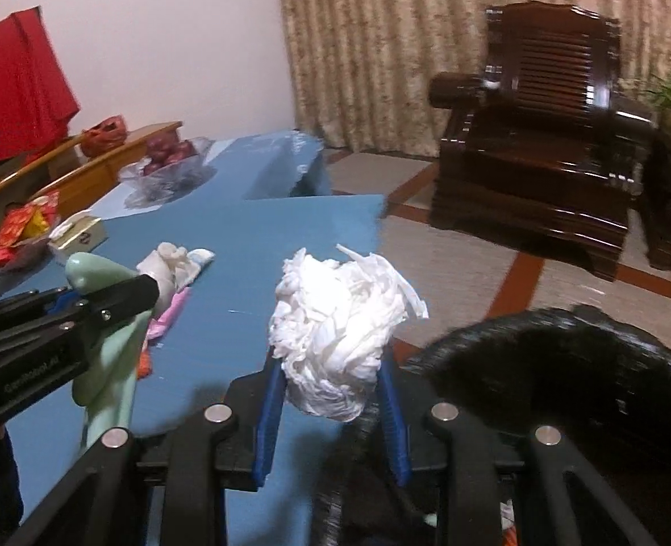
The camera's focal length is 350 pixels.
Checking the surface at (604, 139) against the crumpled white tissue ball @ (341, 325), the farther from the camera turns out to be the surface at (604, 139).
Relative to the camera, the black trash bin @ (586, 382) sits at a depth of 0.254 m.
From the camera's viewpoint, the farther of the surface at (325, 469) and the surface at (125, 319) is the surface at (325, 469).
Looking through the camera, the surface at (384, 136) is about 2.267 m away.
